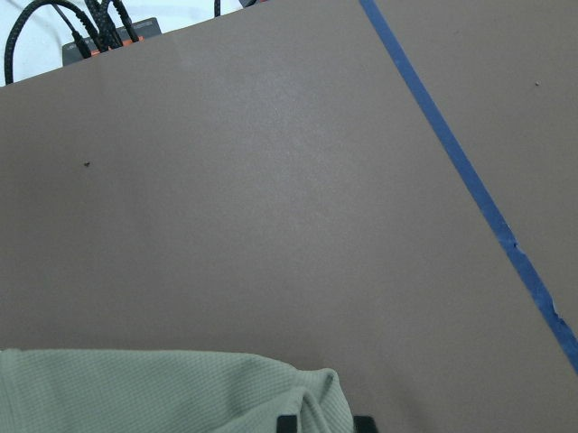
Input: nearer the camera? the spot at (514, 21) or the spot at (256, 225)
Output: The spot at (256, 225)
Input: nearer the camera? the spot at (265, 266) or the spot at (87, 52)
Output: The spot at (265, 266)
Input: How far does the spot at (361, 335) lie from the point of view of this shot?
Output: 8.8 in
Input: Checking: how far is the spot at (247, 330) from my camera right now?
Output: 8.8 in
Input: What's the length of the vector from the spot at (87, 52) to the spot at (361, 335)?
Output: 12.9 in
